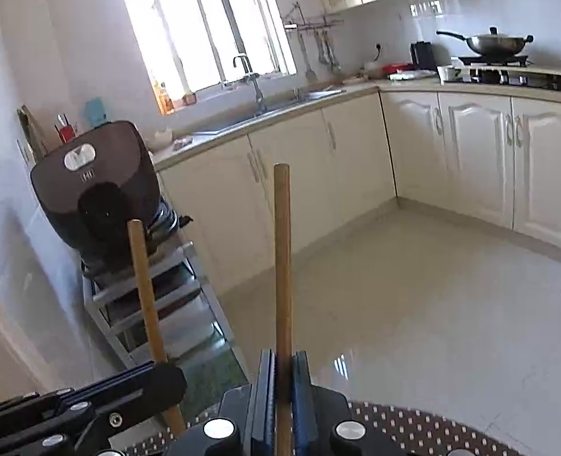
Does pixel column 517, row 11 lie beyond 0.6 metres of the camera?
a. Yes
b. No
a. Yes

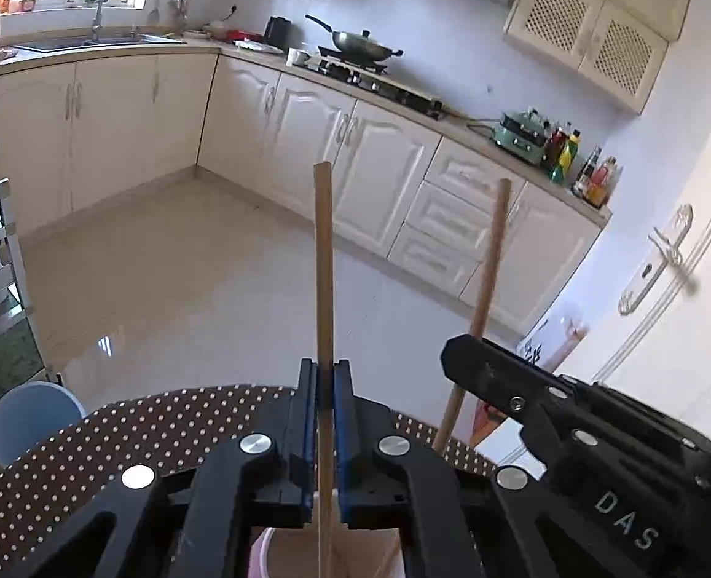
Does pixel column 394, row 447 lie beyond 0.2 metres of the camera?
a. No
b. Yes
a. No

